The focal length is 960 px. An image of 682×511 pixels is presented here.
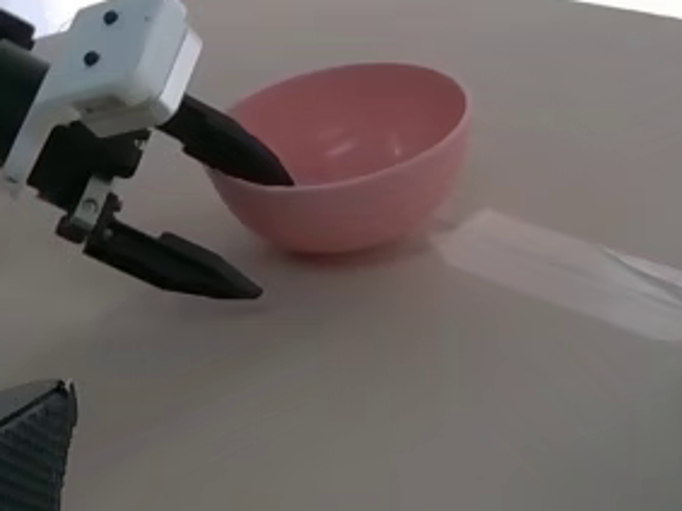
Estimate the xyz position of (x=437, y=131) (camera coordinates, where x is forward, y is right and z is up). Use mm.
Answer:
(477, 47, 61)

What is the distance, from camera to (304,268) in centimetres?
44.4

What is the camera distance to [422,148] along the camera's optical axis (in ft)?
1.593

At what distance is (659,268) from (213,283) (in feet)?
0.656

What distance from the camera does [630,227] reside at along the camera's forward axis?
0.467m

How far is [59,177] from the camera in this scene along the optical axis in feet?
1.169

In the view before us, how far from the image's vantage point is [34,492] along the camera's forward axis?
0.286 feet

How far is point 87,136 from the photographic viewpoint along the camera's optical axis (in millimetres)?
354

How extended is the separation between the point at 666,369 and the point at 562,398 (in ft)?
0.148

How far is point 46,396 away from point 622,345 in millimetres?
325

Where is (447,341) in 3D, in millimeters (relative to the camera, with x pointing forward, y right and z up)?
(393, 43, -35)

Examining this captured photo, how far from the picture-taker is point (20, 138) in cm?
34.1

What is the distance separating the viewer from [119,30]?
328mm

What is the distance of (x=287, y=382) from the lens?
1.227 feet

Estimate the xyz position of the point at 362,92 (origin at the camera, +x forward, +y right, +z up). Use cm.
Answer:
(49.9, 1.1, 8.4)
